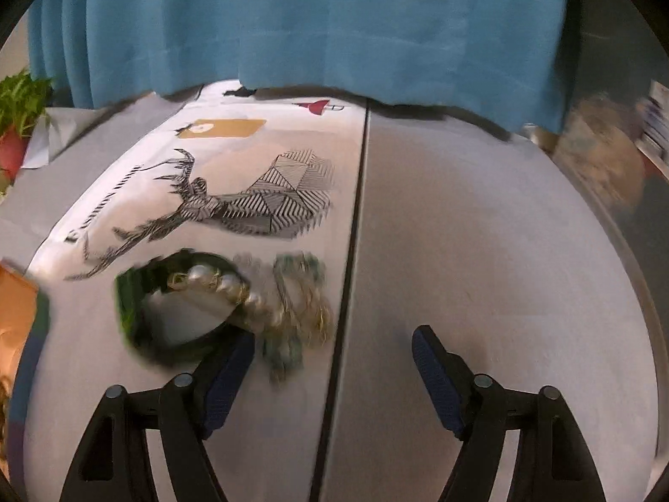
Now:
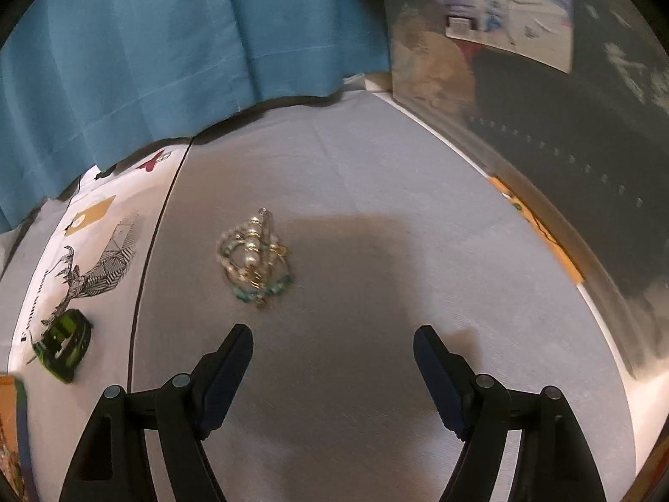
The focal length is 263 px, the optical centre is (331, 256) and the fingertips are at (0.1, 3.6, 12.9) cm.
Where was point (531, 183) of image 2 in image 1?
[651, 293]
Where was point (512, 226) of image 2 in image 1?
[638, 323]
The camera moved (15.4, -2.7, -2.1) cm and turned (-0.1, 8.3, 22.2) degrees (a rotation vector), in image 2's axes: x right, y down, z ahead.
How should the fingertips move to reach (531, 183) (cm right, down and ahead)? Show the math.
Same point in image 1: (651, 293)
Lens distortion: too large to triangulate
Estimated depth ≈ 19.0 cm
Right of the camera ≈ 19.1 cm
Down from the camera ≈ -7.0 cm
From the fingertips = (right, down, depth) - fingertips = (19.1, -7.0, 19.0) - (0.1, 3.6, 12.9) = (19.0, -10.6, 6.1) cm
Between the fingers? no
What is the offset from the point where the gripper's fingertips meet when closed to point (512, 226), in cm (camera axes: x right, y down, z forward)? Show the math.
Same point in image 1: (638, 323)
Lens distortion: too large to triangulate
Estimated depth ≈ 18.2 cm
Right of the camera ≈ 15.3 cm
Down from the camera ≈ -2.5 cm
From the fingertips = (right, down, depth) - fingertips = (15.3, -2.5, 18.2) - (0.1, 3.6, 12.9) = (15.2, -6.1, 5.3) cm
Between the fingers? no
